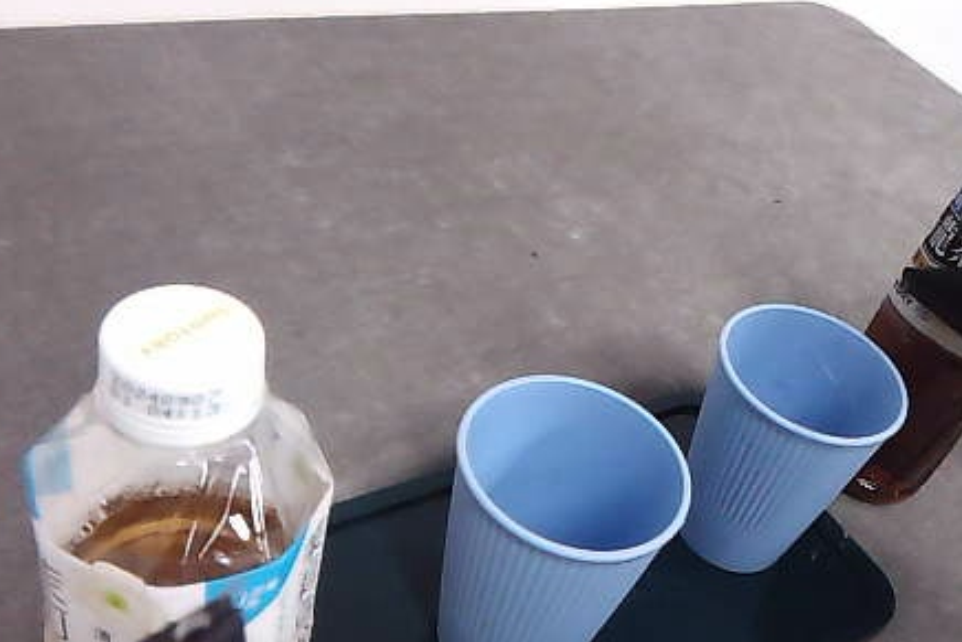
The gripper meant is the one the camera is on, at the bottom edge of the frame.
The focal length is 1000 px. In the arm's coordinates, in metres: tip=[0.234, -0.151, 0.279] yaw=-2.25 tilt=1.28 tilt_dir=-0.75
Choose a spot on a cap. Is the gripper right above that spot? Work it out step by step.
Cap: pixel (182, 380)
Going straight down, the gripper lands: below the picture
Offset right in the picture ≈ -0.077 m
Offset up in the picture ≈ 0.069 m
Picture right, in the arm's axes = (cos(yaw), sin(yaw)) = (cos(-2.25), sin(-2.25)) = (-0.628, -0.778)
Picture up, in the arm's axes = (-sin(yaw), cos(yaw)) = (0.778, -0.628)
Move = offset right × picture right + offset up × picture up = -0.077 × (-0.628, -0.778) + 0.069 × (0.778, -0.628) = (0.102, 0.017) m
Target = tip + move = (0.234, -0.151) + (0.102, 0.017) = (0.336, -0.134) m
Length of the move = √(0.102² + 0.017²) = 0.103 m
Lined up (within 0.02 m)? 0.103 ≥ 0.02, so no
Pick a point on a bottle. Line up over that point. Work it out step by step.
Bottle: pixel (182, 484)
Going straight down, the gripper lands: below the picture
Offset right in the picture ≈ -0.077 m
Offset up in the picture ≈ 0.069 m
Picture right, in the arm's axes = (cos(yaw), sin(yaw)) = (cos(-2.25), sin(-2.25)) = (-0.628, -0.778)
Picture up, in the arm's axes = (-sin(yaw), cos(yaw)) = (0.778, -0.628)
Move = offset right × picture right + offset up × picture up = -0.077 × (-0.628, -0.778) + 0.069 × (0.778, -0.628) = (0.102, 0.017) m
Target = tip + move = (0.234, -0.151) + (0.102, 0.017) = (0.336, -0.134) m
Length of the move = √(0.102² + 0.017²) = 0.103 m
Already lined up (within 0.02 m)? 0.103 ≥ 0.02, so no
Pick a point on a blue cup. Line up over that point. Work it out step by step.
Blue cup: pixel (804, 400)
Going straight down, the gripper lands: below the picture
Offset right in the picture ≈ 0.128 m
Offset up in the picture ≈ 0.284 m
Picture right, in the arm's axes = (cos(yaw), sin(yaw)) = (cos(-2.25), sin(-2.25)) = (-0.628, -0.778)
Picture up, in the arm's axes = (-sin(yaw), cos(yaw)) = (0.778, -0.628)
Move = offset right × picture right + offset up × picture up = 0.128 × (-0.628, -0.778) + 0.284 × (0.778, -0.628) = (0.141, -0.278) m
Target = tip + move = (0.234, -0.151) + (0.141, -0.278) = (0.375, -0.429) m
Length of the move = √(0.141² + (-0.278)²) = 0.312 m
Already lined up (within 0.02 m)? 0.312 ≥ 0.02, so no
